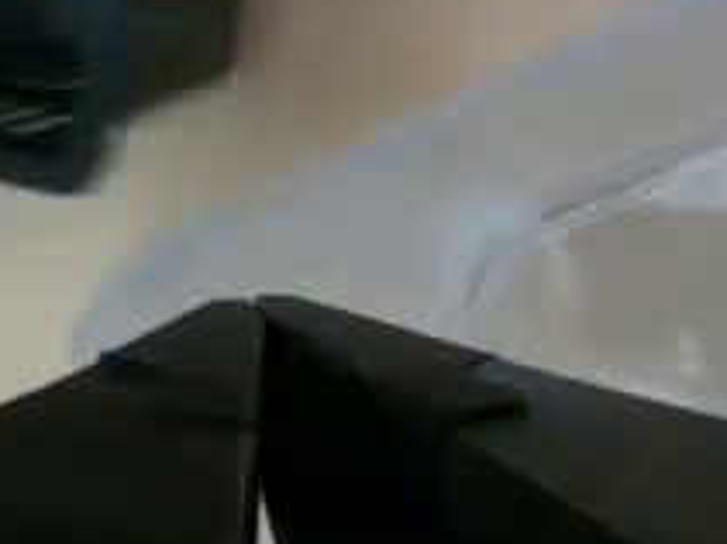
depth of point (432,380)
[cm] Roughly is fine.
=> 8 cm
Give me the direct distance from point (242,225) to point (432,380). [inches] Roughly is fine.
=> 4 in
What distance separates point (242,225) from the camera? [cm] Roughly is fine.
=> 18 cm
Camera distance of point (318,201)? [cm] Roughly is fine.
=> 18 cm
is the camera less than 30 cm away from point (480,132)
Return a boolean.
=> True
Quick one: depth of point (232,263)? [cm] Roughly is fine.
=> 18 cm
